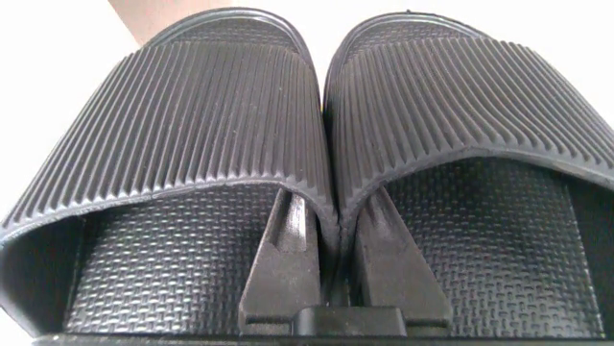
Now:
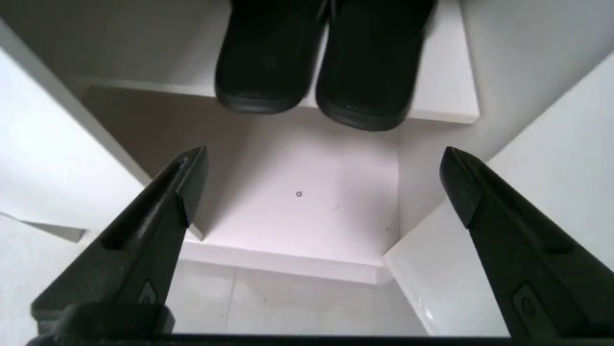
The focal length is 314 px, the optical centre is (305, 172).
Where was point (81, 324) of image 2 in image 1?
on the gripper
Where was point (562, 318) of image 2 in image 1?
on the gripper
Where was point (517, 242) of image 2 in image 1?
on the gripper
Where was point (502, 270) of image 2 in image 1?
on the gripper
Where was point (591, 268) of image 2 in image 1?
on the gripper
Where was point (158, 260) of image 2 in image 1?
on the gripper
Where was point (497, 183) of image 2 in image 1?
on the gripper
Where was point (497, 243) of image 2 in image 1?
on the gripper
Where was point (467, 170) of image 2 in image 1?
on the gripper
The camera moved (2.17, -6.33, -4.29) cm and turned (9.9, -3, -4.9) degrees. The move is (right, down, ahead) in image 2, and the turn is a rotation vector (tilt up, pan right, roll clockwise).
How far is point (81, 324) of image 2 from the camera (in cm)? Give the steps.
In image 1: it moves with the camera, so can't triangulate
Depth by eye: about 5.6 cm
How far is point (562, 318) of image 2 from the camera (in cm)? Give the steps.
In image 1: it moves with the camera, so can't triangulate
Depth by eye: about 6.7 cm
